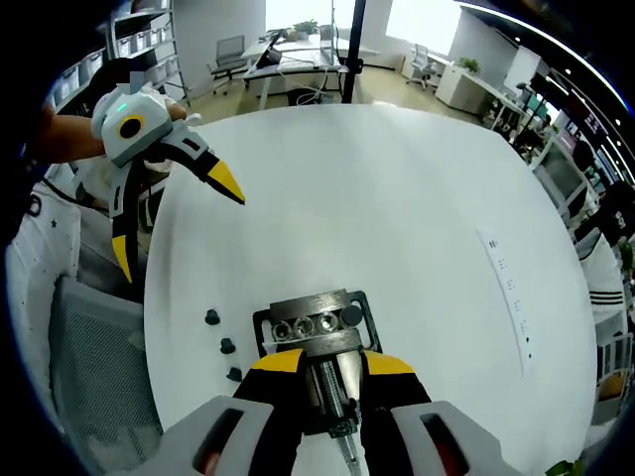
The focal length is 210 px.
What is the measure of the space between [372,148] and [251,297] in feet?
1.17

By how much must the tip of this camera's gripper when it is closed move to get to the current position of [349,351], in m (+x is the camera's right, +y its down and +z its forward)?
(0.019, 0.035, 0.062)

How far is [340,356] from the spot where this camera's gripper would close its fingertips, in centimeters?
7.3

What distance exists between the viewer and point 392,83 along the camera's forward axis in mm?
2516

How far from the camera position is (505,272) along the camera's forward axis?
0.915ft

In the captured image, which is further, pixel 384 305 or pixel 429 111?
pixel 429 111

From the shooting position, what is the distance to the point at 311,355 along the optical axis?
178 mm

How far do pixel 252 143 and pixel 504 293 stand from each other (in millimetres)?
557

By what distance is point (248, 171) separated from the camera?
33.5cm

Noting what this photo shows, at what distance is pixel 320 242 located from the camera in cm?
28.0

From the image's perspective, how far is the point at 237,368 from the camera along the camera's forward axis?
200mm

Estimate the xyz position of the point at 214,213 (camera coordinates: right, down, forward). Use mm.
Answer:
(-173, -59, 291)

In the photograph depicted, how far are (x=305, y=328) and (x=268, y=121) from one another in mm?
462

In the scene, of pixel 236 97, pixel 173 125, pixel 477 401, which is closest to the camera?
pixel 173 125

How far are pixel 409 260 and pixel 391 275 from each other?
1.46 inches

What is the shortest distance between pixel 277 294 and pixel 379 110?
0.55 m

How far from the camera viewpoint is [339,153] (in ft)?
1.21

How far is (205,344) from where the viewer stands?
0.21 m

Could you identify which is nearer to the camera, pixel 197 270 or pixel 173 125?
pixel 173 125

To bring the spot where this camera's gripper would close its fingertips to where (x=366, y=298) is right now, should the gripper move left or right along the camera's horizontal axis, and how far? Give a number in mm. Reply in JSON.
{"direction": "right", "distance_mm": 45}

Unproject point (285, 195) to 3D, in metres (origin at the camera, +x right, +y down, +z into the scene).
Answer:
(-0.064, -0.086, 0.313)

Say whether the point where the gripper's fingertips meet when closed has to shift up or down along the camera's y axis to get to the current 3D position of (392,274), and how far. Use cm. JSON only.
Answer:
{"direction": "up", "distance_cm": 3.2}

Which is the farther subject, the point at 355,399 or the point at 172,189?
the point at 172,189

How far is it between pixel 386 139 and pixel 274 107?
1.94 m

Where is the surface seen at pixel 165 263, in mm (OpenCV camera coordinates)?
(-242, 17, 248)

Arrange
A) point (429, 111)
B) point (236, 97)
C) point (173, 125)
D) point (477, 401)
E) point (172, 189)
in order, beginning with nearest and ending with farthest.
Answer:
point (173, 125) → point (477, 401) → point (172, 189) → point (236, 97) → point (429, 111)

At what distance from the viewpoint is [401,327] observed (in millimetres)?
235
